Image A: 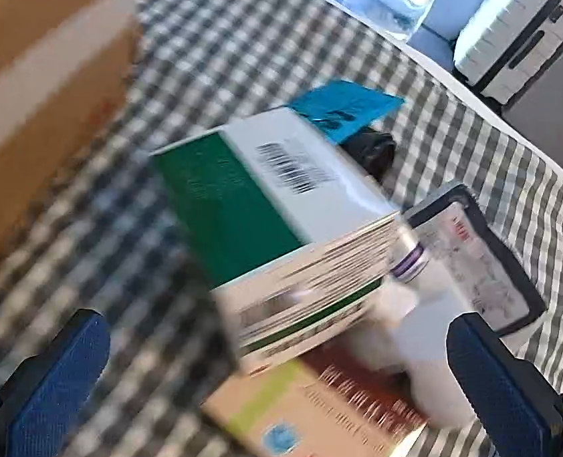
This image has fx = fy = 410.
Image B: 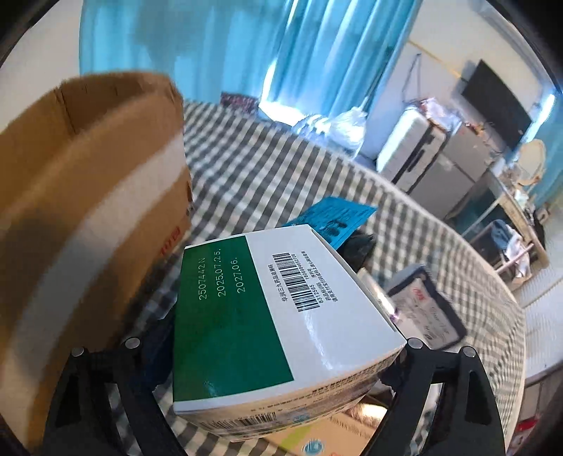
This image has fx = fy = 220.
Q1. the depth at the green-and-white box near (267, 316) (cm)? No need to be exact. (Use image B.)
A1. 8

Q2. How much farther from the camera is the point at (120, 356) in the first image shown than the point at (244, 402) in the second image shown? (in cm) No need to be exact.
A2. 15

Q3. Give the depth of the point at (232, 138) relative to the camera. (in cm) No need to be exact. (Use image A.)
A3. 19

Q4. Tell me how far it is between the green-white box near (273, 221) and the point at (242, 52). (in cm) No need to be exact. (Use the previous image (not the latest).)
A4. 20

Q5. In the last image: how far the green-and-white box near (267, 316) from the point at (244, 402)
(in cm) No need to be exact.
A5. 3

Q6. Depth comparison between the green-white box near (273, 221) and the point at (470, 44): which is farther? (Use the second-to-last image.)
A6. point at (470, 44)

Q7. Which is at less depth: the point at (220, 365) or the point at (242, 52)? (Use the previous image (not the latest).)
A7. point at (220, 365)

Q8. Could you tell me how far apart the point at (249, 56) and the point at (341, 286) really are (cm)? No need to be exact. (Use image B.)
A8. 171

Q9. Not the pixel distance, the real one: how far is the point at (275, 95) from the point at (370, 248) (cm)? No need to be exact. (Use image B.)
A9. 196

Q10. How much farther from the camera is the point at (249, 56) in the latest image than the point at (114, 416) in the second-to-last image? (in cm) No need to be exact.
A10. 95

